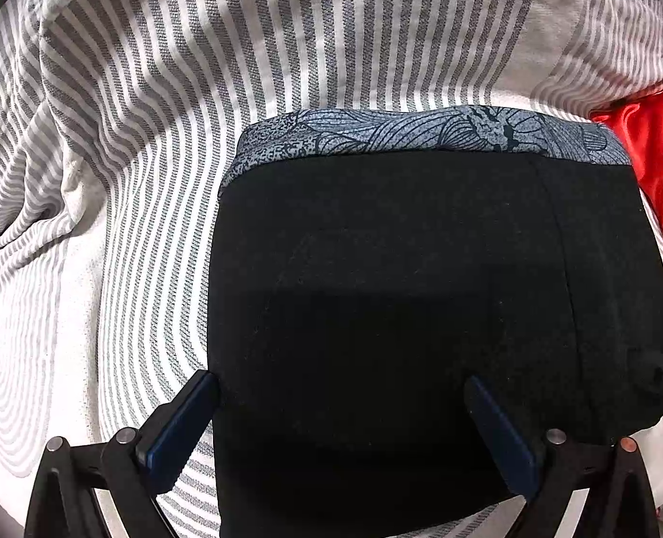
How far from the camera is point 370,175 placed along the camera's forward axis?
113 mm

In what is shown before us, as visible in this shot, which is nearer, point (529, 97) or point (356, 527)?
point (356, 527)

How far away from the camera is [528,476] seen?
4.9cm

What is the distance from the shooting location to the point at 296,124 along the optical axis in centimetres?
12.2

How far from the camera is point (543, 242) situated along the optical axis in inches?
4.08

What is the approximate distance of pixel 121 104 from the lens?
169mm

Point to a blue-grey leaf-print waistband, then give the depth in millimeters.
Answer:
[425,129], 116 millimeters

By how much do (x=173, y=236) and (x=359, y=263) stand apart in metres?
0.163

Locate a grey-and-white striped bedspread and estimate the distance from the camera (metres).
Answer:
(123, 201), 0.241 metres

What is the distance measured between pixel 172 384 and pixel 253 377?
0.103m

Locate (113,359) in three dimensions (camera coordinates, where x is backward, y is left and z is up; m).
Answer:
(-0.183, 0.178, -0.071)

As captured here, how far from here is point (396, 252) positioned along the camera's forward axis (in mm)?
106

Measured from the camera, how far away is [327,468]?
0.089 m

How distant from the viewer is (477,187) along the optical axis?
0.111 meters

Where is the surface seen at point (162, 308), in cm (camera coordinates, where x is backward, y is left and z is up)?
(-18.1, 11.8, -2.6)

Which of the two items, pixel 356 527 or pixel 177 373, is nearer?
pixel 356 527

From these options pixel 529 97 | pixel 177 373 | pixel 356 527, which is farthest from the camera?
pixel 529 97

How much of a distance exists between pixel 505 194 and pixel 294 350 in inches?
4.27

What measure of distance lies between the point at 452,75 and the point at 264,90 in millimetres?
157

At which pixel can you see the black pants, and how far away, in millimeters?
(410, 321), 100 millimeters
